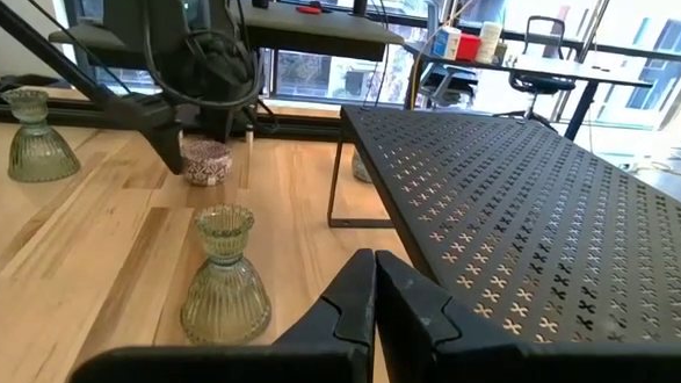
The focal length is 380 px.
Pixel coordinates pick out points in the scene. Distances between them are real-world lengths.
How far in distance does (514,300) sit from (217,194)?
0.38 meters

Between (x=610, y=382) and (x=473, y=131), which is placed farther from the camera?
(x=473, y=131)

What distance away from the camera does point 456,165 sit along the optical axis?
271 millimetres

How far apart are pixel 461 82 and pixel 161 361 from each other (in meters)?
3.27

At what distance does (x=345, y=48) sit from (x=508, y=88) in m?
2.79

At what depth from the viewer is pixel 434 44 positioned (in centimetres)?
227.6

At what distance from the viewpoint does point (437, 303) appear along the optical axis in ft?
0.23

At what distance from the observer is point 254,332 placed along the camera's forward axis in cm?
28.2

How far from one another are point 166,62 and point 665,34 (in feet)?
14.18

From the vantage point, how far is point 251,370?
0.04 metres

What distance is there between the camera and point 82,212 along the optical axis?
389mm

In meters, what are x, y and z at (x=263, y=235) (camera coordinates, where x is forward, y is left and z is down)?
(0.396, 0.080, 0.046)

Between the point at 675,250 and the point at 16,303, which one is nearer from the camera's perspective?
the point at 675,250

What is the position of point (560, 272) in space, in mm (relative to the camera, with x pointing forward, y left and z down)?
(171, -101, 37)

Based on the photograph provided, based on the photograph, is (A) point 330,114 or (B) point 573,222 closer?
(B) point 573,222

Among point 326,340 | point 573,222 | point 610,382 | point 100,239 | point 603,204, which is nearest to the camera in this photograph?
point 610,382

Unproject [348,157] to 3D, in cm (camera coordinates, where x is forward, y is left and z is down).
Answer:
(60.6, -1.3, -5.4)

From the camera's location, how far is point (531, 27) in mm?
3037

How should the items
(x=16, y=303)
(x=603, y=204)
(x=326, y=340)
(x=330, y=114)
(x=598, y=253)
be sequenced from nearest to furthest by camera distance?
(x=326, y=340), (x=598, y=253), (x=603, y=204), (x=16, y=303), (x=330, y=114)

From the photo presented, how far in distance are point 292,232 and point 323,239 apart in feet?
0.11

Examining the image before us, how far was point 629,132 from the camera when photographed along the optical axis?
142.69 inches

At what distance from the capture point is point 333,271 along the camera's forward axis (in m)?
0.36
